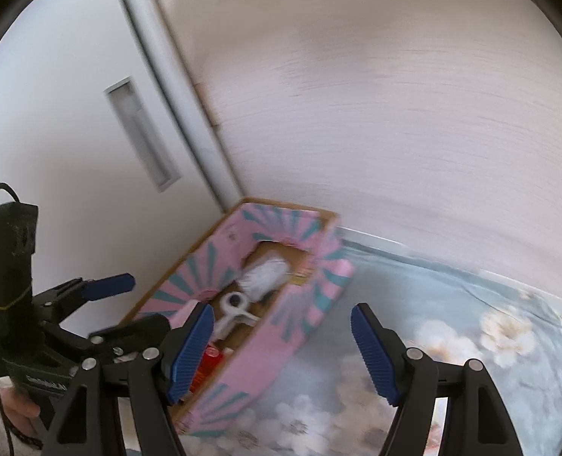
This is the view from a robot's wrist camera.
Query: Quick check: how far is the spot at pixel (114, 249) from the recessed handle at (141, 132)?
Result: approx. 192 mm
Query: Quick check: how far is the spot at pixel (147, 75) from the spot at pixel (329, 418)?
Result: approx. 548 mm
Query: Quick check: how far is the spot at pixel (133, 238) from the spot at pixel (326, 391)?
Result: approx. 360 mm
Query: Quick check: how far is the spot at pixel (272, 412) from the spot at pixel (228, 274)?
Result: approx. 218 mm
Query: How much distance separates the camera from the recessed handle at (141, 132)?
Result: approx. 304 mm
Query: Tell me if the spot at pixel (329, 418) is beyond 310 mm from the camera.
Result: no
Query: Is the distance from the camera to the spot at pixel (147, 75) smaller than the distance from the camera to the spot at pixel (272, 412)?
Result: no
